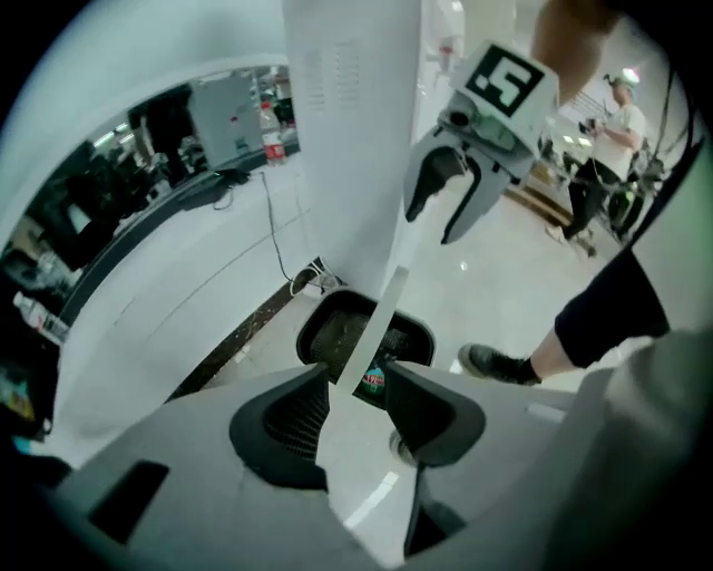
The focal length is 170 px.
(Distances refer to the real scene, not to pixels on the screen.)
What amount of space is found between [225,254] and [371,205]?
0.358 meters

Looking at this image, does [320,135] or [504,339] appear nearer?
[320,135]

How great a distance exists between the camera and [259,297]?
1.622 feet

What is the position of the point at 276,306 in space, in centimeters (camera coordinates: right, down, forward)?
(-29.6, 9.2, 58.6)

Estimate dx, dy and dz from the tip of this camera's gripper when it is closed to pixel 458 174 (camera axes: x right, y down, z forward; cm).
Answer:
(12.9, -19.8, 7.4)

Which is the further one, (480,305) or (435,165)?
(480,305)

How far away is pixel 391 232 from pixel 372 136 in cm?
19.1

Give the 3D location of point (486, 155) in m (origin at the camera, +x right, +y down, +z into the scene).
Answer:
(0.125, -0.122, 0.115)

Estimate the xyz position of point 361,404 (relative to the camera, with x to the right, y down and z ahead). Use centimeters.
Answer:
(1.4, 35.9, 42.7)

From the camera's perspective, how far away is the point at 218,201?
0.341 m

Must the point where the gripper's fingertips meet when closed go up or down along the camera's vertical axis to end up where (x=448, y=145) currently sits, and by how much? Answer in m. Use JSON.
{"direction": "up", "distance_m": 0.196}

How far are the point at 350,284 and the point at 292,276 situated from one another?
0.212 metres

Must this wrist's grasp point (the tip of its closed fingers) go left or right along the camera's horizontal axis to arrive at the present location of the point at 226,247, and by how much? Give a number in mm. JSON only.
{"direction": "left", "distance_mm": 313}

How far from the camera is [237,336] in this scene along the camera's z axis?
47.9 centimetres

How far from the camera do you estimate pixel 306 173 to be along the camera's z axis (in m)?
0.389

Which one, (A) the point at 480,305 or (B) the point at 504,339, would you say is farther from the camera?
(A) the point at 480,305

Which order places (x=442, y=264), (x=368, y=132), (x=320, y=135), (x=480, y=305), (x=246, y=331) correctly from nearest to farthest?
(x=368, y=132) → (x=320, y=135) → (x=246, y=331) → (x=480, y=305) → (x=442, y=264)

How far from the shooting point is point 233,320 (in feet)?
1.451

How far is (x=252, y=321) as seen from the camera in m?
0.512

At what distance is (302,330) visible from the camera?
34.9 centimetres

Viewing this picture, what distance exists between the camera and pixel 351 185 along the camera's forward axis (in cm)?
33.6

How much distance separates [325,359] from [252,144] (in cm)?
93.9

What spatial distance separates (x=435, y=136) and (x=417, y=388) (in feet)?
0.762

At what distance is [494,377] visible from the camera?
39.1 centimetres

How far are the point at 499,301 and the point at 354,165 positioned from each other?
2.600 feet

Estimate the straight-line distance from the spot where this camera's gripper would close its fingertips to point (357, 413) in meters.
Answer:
0.445

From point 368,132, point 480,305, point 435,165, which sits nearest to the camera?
point 435,165
